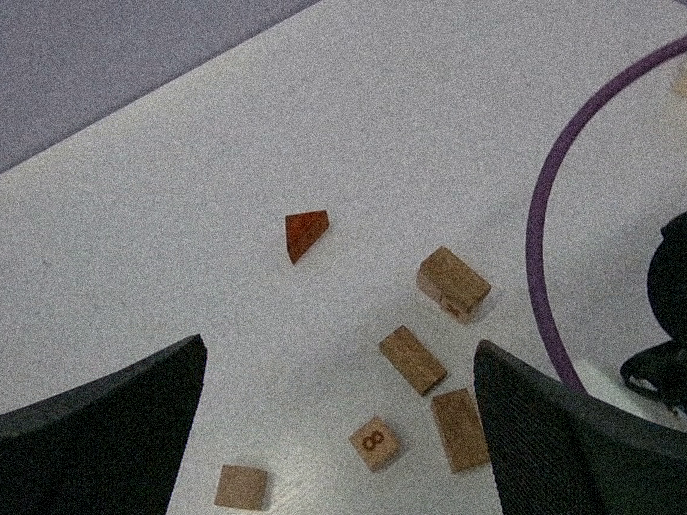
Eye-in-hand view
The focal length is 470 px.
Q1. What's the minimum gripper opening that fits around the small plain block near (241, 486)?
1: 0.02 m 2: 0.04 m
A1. 2

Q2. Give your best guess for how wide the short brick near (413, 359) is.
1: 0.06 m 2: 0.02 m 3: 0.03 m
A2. 3

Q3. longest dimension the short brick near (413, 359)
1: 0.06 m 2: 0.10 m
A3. 1

